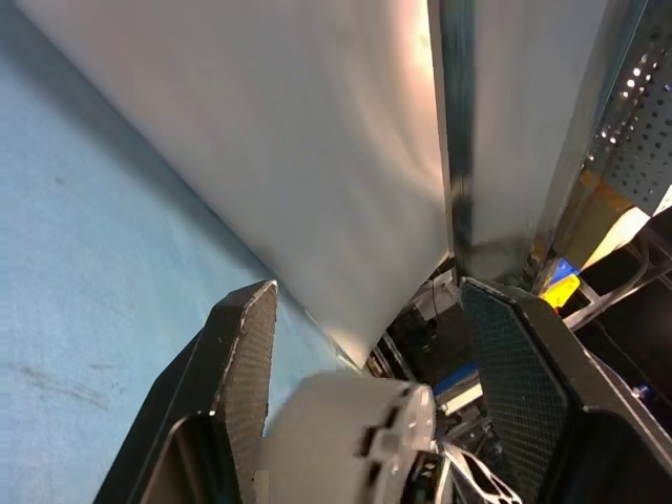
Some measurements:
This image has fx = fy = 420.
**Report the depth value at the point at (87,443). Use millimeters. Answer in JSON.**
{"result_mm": 182}

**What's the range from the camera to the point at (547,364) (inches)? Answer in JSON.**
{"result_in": 2.7}

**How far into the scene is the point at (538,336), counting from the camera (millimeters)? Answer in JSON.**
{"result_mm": 71}

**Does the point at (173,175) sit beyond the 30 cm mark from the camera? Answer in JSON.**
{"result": true}

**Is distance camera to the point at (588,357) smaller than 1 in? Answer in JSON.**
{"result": false}

